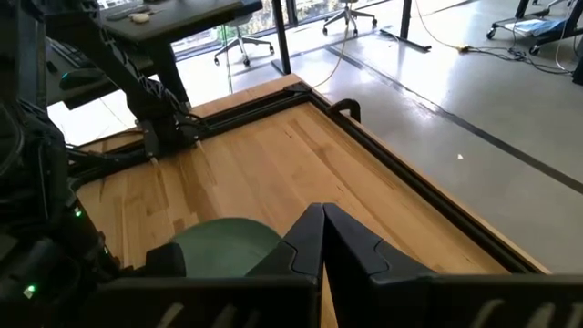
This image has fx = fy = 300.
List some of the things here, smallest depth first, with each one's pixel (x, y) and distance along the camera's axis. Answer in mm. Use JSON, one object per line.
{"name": "green round plate", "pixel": [230, 247], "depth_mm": 486}
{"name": "black desk", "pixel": [174, 20], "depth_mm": 1110}
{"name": "black desk", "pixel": [282, 65], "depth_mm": 3000}

